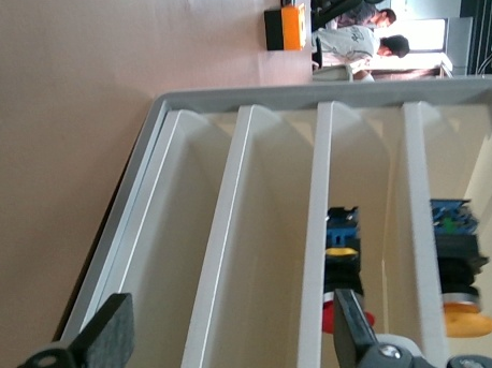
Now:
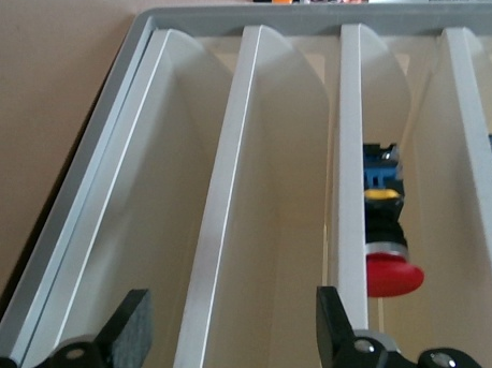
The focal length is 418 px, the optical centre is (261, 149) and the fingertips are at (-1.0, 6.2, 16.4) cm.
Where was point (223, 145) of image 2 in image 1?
[221, 203]
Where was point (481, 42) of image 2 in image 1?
[438, 111]
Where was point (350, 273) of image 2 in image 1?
[309, 318]
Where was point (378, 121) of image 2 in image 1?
[358, 178]
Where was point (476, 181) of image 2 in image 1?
[415, 241]
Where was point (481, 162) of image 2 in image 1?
[421, 224]
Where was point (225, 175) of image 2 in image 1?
[222, 226]
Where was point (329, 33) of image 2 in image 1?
[310, 107]
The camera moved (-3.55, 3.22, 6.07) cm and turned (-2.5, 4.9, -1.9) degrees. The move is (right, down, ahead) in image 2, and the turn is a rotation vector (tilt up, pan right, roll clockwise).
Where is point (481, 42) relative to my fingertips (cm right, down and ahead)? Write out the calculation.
In image 1: (438, 111)
Lens distortion: small
Corrected for the turn = (438, 111) rotated by (2.5, -4.9, 1.9) degrees = (399, 99)
Shift in x = 399 − 481 = -82 px
Pixels from centre = 399 − 261 = 138 px
Depth = (focal length × move right − pixels from centre × move ahead) / shift = (418 × (-3.55) − 138 × 6.07) / (-82) = (-1483.9 − 837.66) / (-82) = -2321.56 / (-82) = 28.3 cm
Right of the camera ≈ 15.1 cm
Down from the camera ≈ -7.3 cm
Offset = (right, down, depth) − fingertips = (15.1, -7.3, 28.3) − (-1.0, 6.2, 16.4) = (16.1, -13.5, 11.9) cm
Would closing now pinch that exact spot? no
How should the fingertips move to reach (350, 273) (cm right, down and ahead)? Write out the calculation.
In image 1: (309, 318)
Lens distortion: small
Corrected for the turn = (309, 318) rotated by (2.5, -4.9, 1.9) degrees = (267, 297)
Shift in x = 267 − 350 = -83 px
Pixels from centre = 267 − 261 = 6 px
Depth = (focal length × move right − pixels from centre × move ahead) / shift = (418 × (-3.55) − 6 × 6.07) / (-83) = (-1483.9 − 36.42) / (-83) = -1520.32 / (-83) = 18.3 cm
Right of the camera = (x − centre x) × depth / focal length = (350 − 261) × 18.3 / 418 = 3.9 cm
Down from the camera = (y − centre y) × depth / focal length = (273 − 149) × 18.3 / 418 = 5.4 cm
Offset = (right, down, depth) − fingertips = (3.9, 5.4, 18.3) − (-1.0, 6.2, 16.4) = (4.9, -0.8, 1.9) cm
Would closing now pinch that exact spot? no
